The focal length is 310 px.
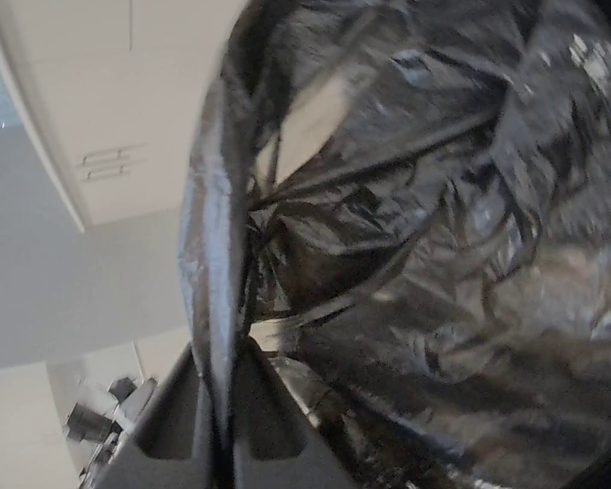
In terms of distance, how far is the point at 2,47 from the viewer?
0.877ft

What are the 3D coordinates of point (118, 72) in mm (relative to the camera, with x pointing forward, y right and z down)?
(459, -344, -321)

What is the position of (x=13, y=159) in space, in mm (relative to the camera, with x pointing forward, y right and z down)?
(878, -1171, -296)

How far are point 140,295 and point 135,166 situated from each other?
0.48 metres

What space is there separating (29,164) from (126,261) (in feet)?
1.95

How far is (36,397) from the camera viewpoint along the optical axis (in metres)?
1.82

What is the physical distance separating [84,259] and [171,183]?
1.437ft

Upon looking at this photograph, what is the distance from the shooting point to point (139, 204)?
1.03 m

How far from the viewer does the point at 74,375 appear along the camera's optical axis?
6.952ft

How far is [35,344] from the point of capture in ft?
2.62

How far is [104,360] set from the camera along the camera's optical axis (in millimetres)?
2198

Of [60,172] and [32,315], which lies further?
[32,315]

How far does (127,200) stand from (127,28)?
0.69m

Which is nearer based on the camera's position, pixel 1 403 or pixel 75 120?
pixel 75 120

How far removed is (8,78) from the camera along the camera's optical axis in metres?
0.32

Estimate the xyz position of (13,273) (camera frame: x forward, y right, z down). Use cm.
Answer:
(80.6, -99.7, 16.2)

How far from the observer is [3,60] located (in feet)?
0.93

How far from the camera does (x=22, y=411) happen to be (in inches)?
68.05

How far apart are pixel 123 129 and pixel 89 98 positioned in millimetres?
144

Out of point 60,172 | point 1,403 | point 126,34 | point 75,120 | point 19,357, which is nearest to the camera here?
point 126,34

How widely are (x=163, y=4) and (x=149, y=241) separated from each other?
35.16 inches

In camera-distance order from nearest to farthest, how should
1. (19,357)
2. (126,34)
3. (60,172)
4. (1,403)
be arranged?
(126,34)
(60,172)
(19,357)
(1,403)
